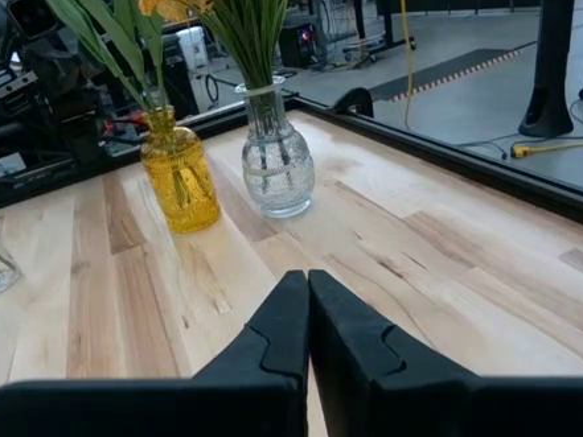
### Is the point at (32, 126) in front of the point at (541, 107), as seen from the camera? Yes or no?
yes

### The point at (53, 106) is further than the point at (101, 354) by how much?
291 mm

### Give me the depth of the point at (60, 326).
357 mm

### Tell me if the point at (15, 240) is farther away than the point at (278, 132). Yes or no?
yes

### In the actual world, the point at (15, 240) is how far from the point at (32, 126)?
485 mm

